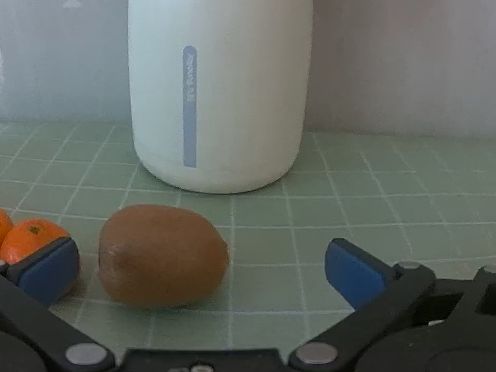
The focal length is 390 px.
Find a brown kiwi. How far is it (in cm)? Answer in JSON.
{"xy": [162, 255], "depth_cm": 16.6}
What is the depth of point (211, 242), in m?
0.177
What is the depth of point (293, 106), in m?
0.258
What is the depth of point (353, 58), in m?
0.344
